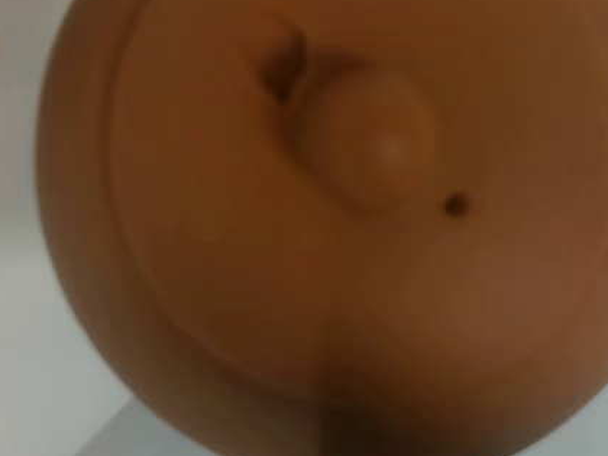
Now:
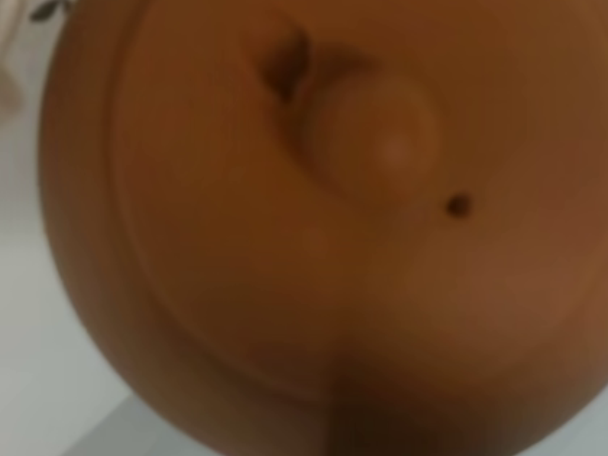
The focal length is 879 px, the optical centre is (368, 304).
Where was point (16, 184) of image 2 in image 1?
[13, 152]
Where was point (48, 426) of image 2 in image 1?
[74, 407]
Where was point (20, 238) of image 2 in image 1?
[24, 210]
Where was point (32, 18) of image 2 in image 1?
out of view
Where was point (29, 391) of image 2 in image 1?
[50, 371]
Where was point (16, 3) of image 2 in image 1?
out of view
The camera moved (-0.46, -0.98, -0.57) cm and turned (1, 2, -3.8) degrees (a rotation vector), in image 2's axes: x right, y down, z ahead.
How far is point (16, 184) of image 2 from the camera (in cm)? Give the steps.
Match in image 1: (13, 152)
Lens distortion: small
Without the rotation = (13, 152) rotated by (-1, -2, 3.8) degrees = (-11, 141)
Shift in y = 141 - 184 = -43 px
Pixels from centre = 141 - 304 = -163 px
Depth = (focal length · move down - pixels from centre · move ahead) / shift = (879 · (-0.98) - (-163) · (-0.57)) / (-43) = (-861.42 - 92.91) / (-43) = -954.33 / (-43) = 22.2 cm
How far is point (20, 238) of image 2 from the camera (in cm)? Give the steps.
Match in image 1: (24, 210)
Lens distortion: small
Without the rotation = (24, 210) rotated by (-1, -2, 3.8) degrees = (-5, 200)
Shift in y = 200 - 238 = -38 px
Pixels from centre = 200 - 304 = -104 px
Depth = (focal length · move down - pixels from centre · move ahead) / shift = (879 · (-0.98) - (-104) · (-0.57)) / (-38) = (-861.42 - 59.28) / (-38) = -920.7 / (-38) = 24.2 cm
